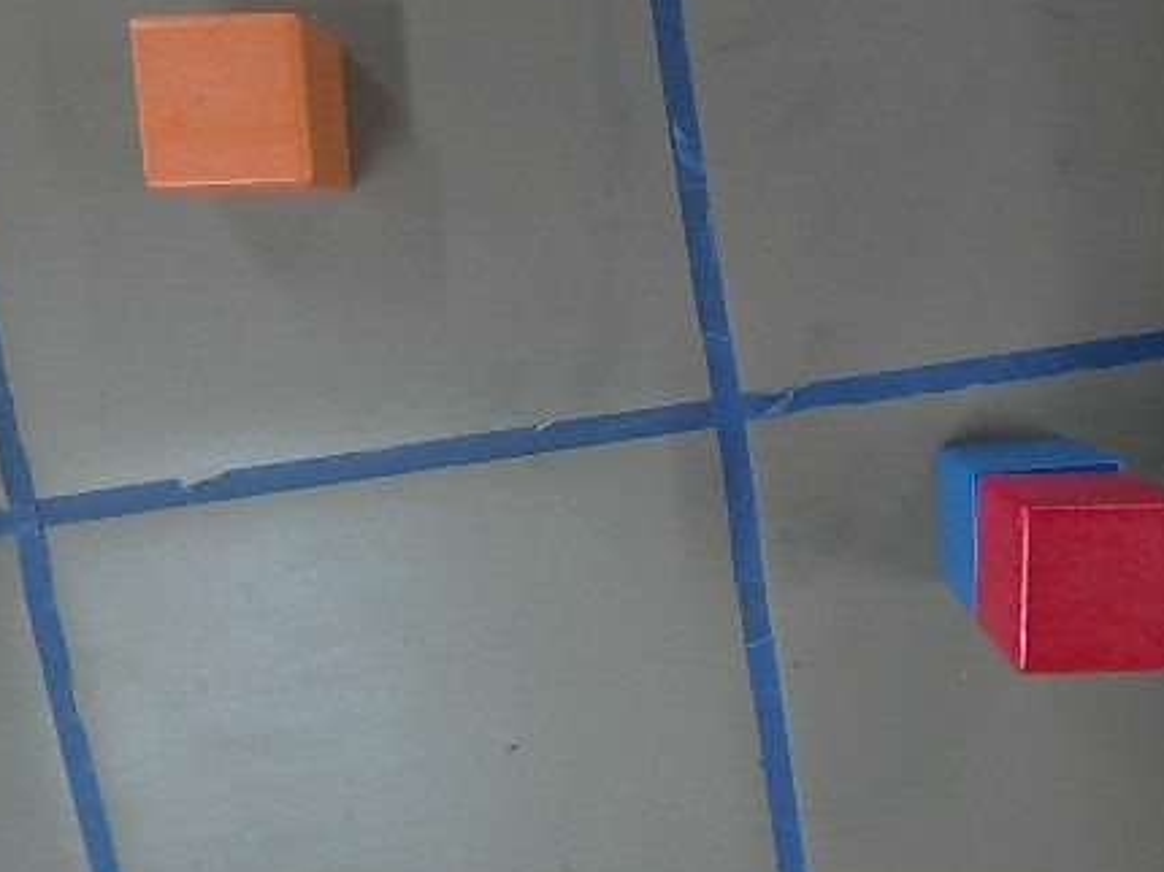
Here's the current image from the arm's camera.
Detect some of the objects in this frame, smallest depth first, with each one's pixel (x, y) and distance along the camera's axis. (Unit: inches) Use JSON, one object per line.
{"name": "orange cube", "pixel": [228, 104], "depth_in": 14.4}
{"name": "blue cube", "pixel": [959, 469], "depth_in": 16.0}

